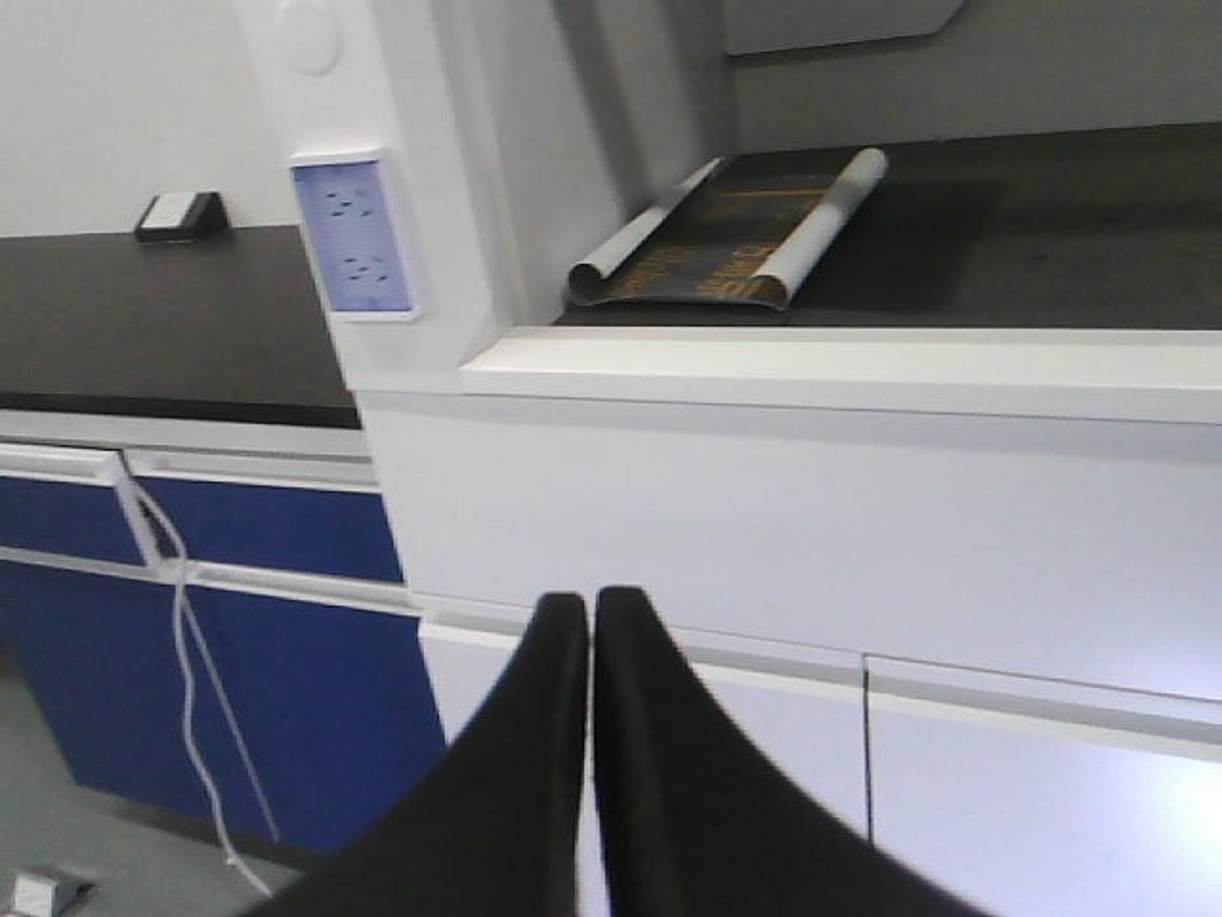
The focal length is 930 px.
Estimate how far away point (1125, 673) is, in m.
0.55
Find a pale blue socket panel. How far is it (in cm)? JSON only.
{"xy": [354, 237], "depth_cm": 57.7}
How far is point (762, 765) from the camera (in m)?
0.08
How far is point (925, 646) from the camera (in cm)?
59.3
